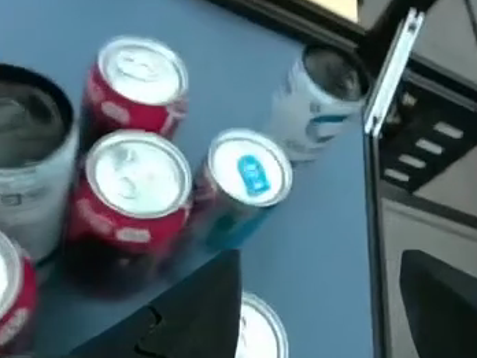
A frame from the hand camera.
Is the claw currently positioned right of the red Coca-Cola can at (x=137, y=77)? Answer yes or no.
=> yes
Would you say the slim blue-tabbed can at (x=244, y=172) sits to the right of the claw? Answer yes or no.
=> no
In the picture, would the red Coca-Cola can at (x=137, y=77) be moved right or left to get to the white can at (x=321, y=98)?
=> right
